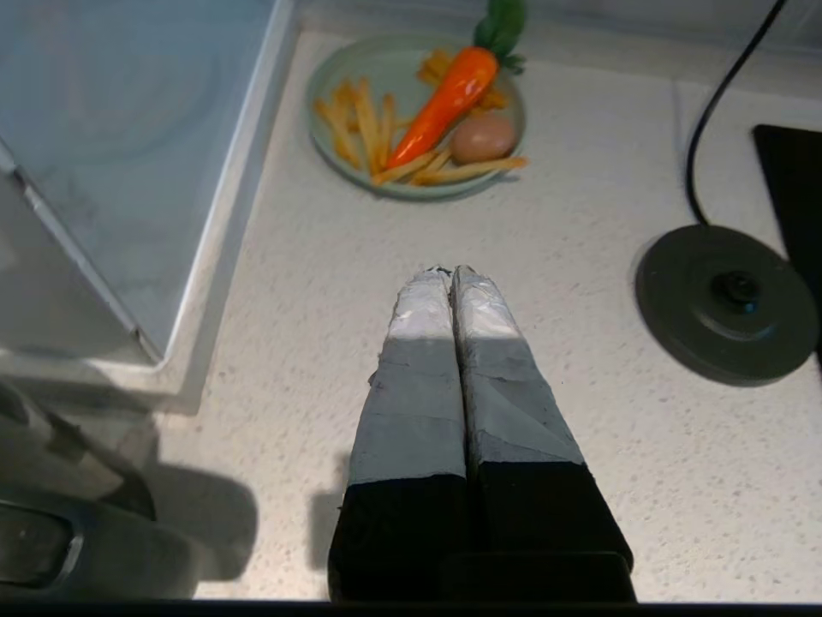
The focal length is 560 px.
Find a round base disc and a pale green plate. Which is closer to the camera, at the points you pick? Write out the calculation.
Round base disc: at (726, 305), depth ≈ 42.5 cm
Pale green plate: at (384, 58), depth ≈ 53.9 cm
Compare the depths: 42.5 < 53.9
Closer: round base disc
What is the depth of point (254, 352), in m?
0.401
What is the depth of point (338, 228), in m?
0.458
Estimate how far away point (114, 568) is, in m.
0.162
